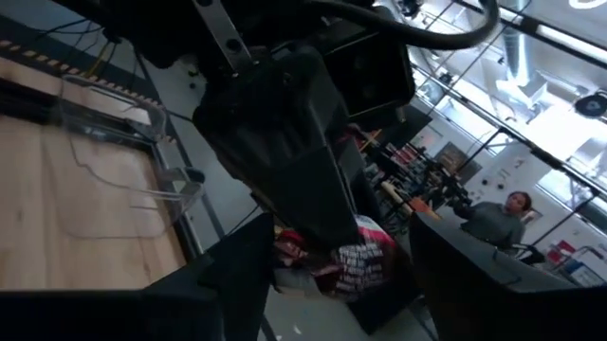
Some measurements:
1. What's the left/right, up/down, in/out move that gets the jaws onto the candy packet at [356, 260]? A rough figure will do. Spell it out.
Six millimetres to the right, six millimetres down, twelve millimetres back.
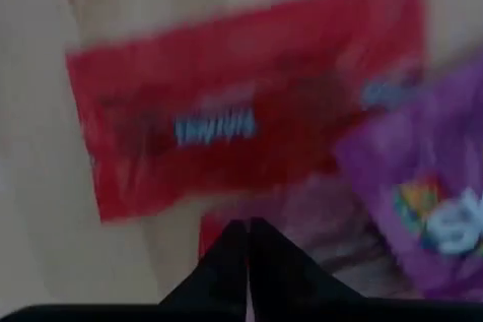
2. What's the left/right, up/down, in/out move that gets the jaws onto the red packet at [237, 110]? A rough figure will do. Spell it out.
Two millimetres to the left, thirty-eight millimetres up, five millimetres forward.
